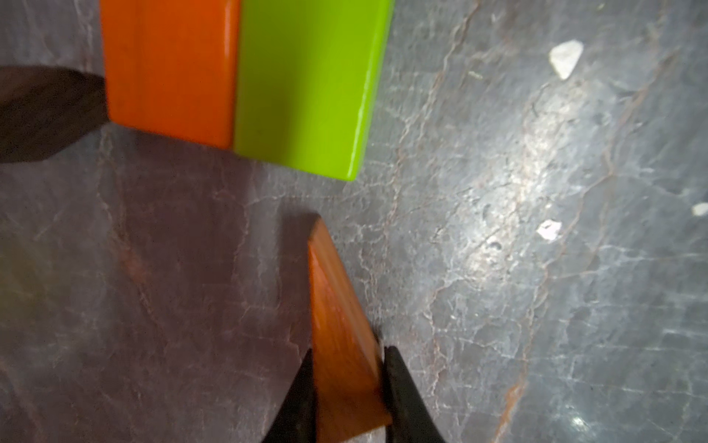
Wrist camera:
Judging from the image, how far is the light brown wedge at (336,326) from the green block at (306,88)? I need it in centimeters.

5.6 centimeters

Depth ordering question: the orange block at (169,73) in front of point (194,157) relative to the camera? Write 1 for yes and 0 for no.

1

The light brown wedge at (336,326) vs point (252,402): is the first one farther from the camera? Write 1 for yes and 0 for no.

0

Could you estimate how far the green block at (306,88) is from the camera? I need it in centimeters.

5.3 centimeters

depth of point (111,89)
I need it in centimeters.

5.6 centimeters

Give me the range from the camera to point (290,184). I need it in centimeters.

8.9 centimeters

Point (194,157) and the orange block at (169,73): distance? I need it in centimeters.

4.0 centimeters

